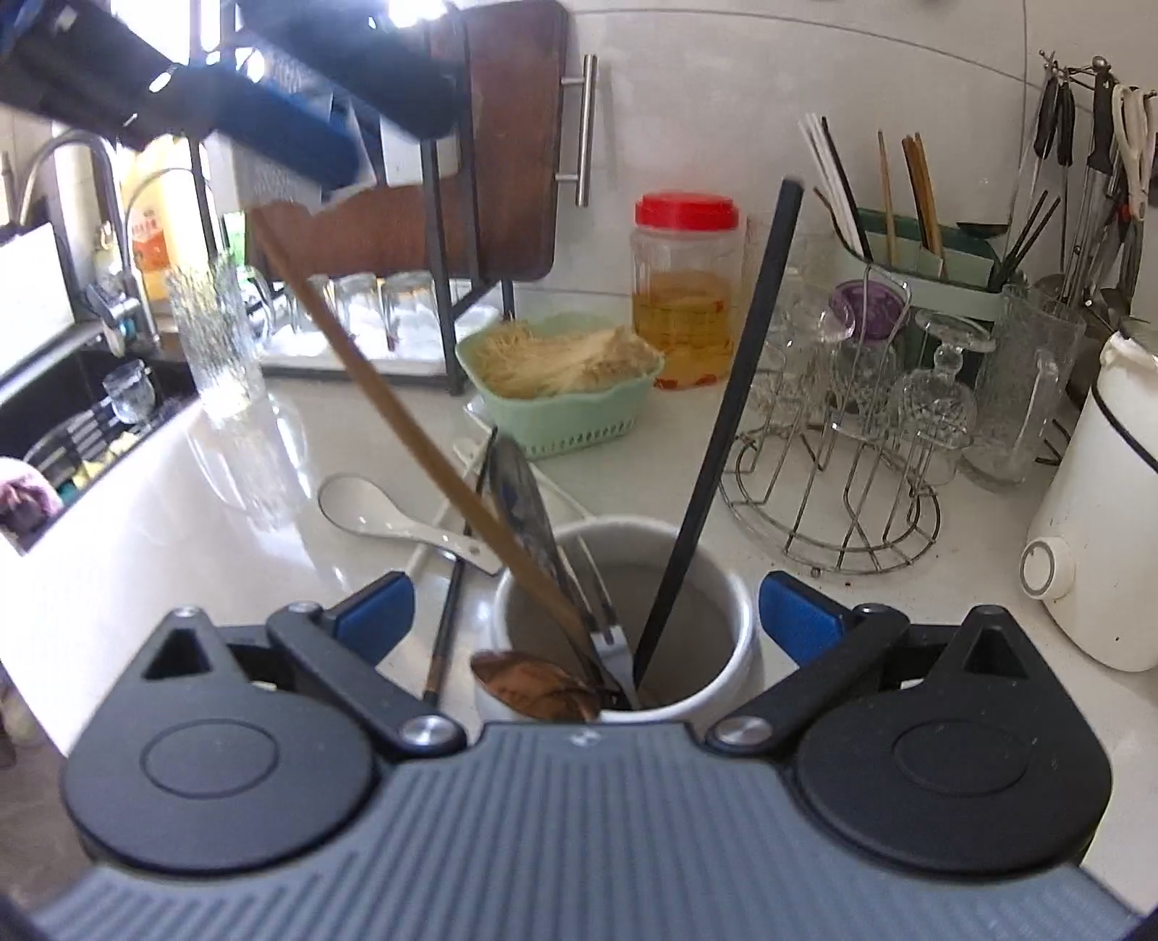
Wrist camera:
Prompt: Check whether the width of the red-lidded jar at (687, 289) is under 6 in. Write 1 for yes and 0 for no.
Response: 1

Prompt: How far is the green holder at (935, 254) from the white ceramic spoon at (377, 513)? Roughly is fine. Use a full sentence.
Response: The vector from the green holder at (935, 254) to the white ceramic spoon at (377, 513) has a length of 19 in.

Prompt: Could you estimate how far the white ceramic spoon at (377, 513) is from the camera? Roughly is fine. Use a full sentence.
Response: The distance between the lens and the white ceramic spoon at (377, 513) is 13 in.

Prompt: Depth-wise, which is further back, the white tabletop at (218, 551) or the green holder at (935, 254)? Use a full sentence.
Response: For the white tabletop at (218, 551) versus the green holder at (935, 254), the deeper object is the green holder.

